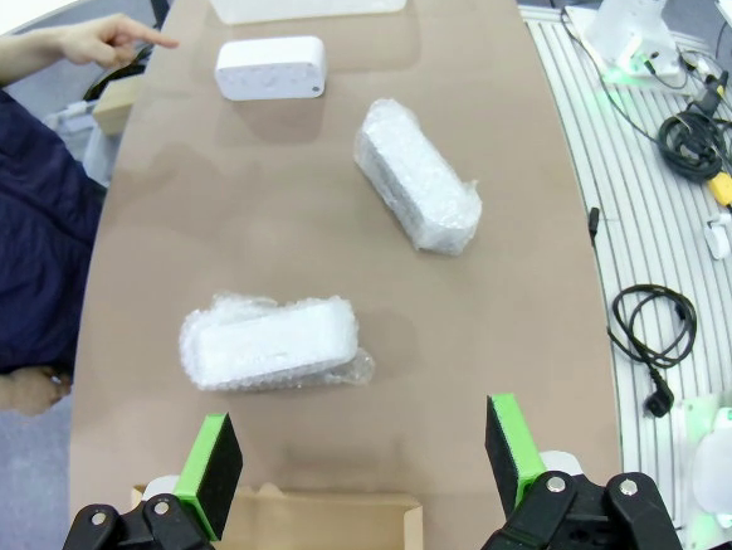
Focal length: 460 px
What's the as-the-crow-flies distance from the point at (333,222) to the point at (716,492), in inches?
25.0 inches.
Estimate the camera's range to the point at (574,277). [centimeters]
47.4 centimeters.
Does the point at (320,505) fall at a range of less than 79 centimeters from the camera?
Yes.
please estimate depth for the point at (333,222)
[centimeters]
50.4 centimeters.
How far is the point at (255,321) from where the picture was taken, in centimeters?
37.9 centimeters.
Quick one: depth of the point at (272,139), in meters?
0.548 meters.
